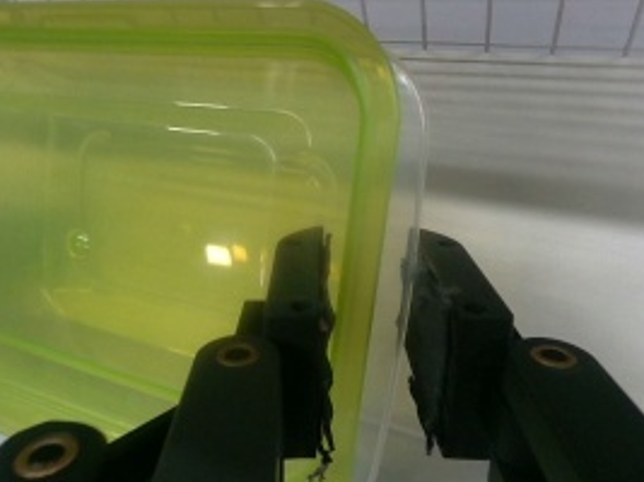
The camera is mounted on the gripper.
Question: Guess how far the point at [596, 396] is from the lens. (Unit: metres)
Answer: Depth: 0.063 meters.

Question: camera to the point at [642, 222] distance pls
(Unit: metres)
Answer: About 0.165 meters.

Question: From the camera, how far is the point at [370, 18]? (Unit: metres)
Answer: It's roughly 0.231 meters from the lens.

Question: Between the point at [596, 396] and the point at [391, 42], how far is it? (Unit: metres)
Answer: About 0.199 meters, straight-line.

Question: What's the as-the-crow-flies distance from the point at [370, 18] to the point at [642, 222]? (Unit: metres)
Answer: 0.138 meters or so.

